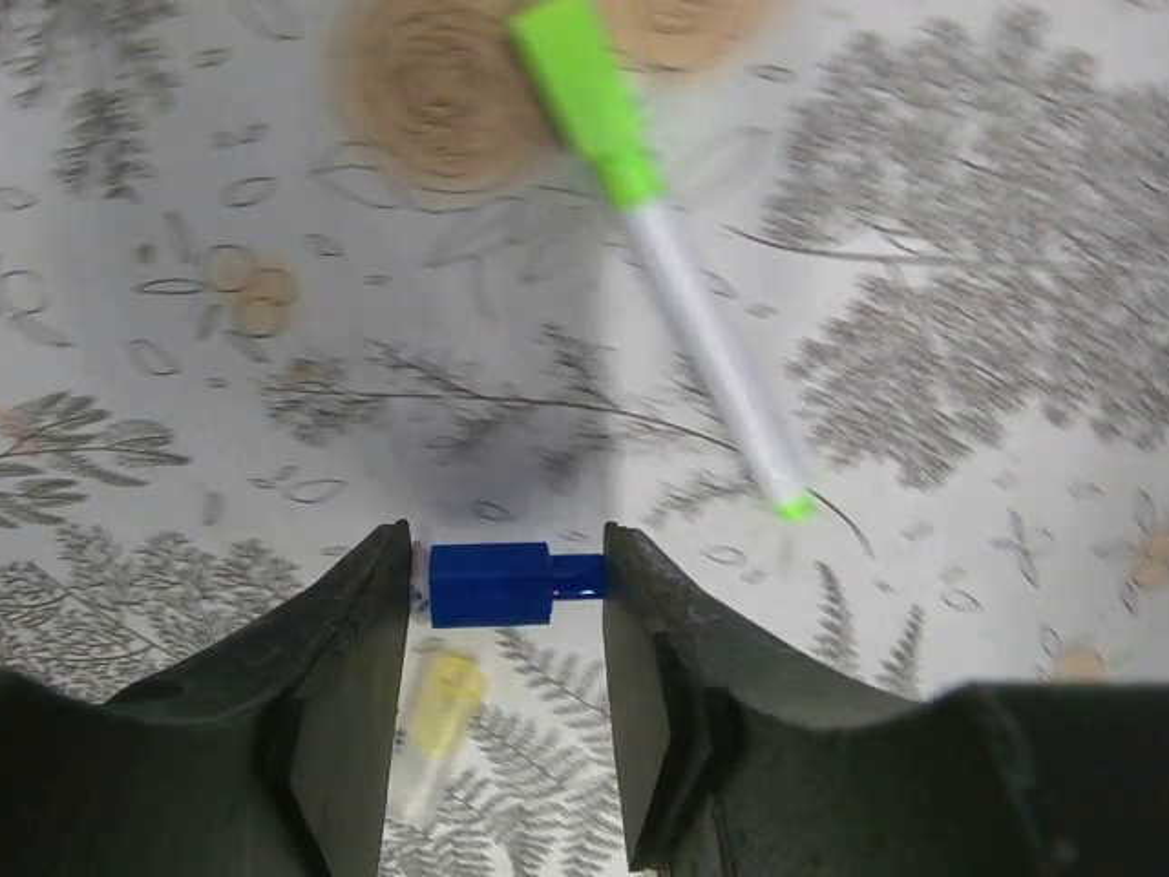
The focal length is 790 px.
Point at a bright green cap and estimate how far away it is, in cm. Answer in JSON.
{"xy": [587, 101], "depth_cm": 12.3}
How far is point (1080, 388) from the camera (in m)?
0.16
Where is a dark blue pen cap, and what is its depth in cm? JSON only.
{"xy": [490, 583], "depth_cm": 14.0}
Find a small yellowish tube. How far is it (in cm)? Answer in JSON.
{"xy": [444, 704], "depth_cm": 17.5}
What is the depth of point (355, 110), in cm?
13.2
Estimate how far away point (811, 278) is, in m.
0.15
